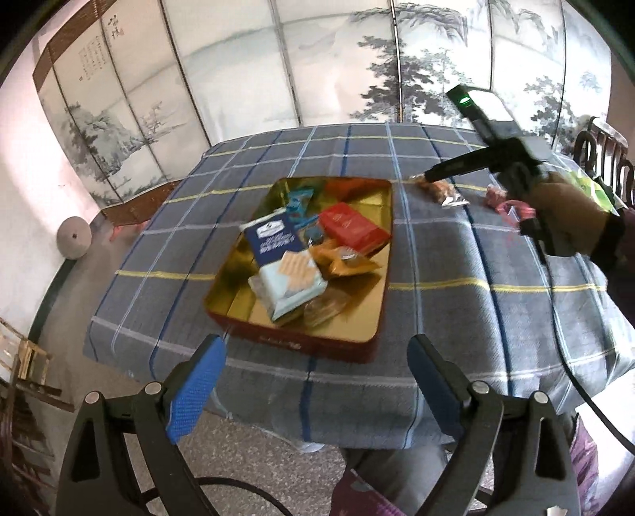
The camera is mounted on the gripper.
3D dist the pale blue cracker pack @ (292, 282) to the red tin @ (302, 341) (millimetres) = 60
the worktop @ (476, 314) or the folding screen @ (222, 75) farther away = folding screen
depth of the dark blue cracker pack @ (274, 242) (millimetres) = 263
